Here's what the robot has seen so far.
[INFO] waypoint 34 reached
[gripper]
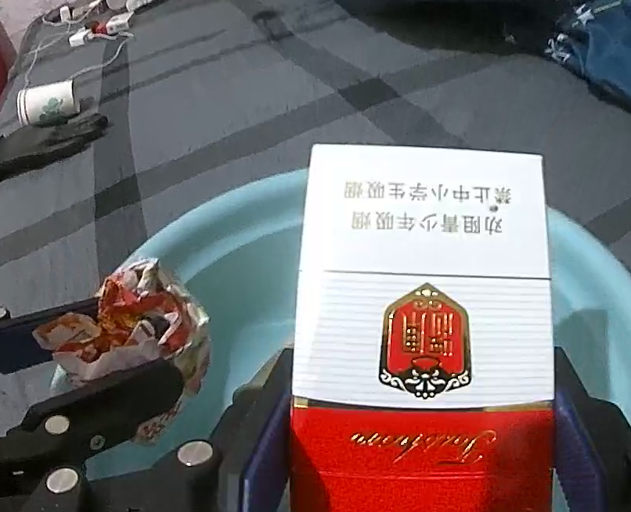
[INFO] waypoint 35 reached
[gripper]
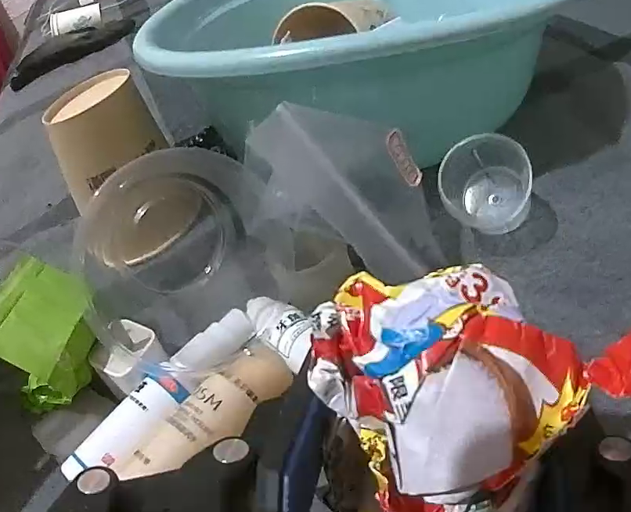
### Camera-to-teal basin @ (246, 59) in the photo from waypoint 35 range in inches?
6.8

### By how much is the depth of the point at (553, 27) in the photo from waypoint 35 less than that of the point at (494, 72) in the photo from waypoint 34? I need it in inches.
6.7

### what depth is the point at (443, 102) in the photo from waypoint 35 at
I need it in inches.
8.0

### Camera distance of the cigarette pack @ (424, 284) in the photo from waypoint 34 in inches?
4.0

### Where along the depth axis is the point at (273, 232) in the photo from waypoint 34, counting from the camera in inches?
11.1

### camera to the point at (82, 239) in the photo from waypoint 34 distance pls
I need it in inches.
17.3

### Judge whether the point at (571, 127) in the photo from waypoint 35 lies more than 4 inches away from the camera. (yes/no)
yes

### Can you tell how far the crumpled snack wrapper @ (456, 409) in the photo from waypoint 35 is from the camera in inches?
3.1

